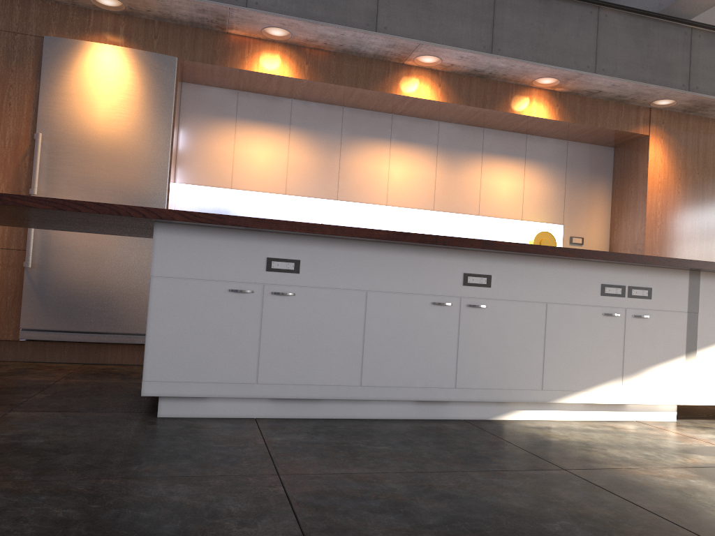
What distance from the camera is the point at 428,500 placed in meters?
1.92

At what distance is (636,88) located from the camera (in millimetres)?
5676

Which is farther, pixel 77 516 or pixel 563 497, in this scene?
pixel 563 497

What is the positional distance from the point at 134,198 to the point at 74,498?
343 centimetres

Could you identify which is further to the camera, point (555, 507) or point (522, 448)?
point (522, 448)

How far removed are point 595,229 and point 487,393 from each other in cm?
388

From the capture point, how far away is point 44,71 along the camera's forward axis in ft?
15.1

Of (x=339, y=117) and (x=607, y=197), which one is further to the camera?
(x=607, y=197)

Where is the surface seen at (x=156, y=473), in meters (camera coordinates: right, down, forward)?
(-0.74, 0.63, 2.02)

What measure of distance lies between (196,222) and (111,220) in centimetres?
47

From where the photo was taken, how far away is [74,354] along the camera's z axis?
15.5 ft

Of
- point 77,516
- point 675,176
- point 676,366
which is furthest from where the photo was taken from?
point 675,176

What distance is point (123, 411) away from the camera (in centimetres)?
299

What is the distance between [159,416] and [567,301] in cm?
222

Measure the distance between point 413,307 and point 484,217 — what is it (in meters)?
3.31

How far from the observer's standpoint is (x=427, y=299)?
323cm

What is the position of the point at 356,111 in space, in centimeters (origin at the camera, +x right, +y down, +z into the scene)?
(-26, -162, 588)

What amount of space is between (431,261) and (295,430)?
110 cm

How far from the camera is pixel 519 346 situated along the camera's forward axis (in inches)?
133

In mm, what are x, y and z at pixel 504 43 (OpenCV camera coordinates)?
(1010, -1995, 5183)

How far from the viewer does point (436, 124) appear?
6.11m

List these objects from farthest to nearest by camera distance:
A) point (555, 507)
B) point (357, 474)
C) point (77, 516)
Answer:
1. point (357, 474)
2. point (555, 507)
3. point (77, 516)

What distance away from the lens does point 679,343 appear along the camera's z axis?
3672mm
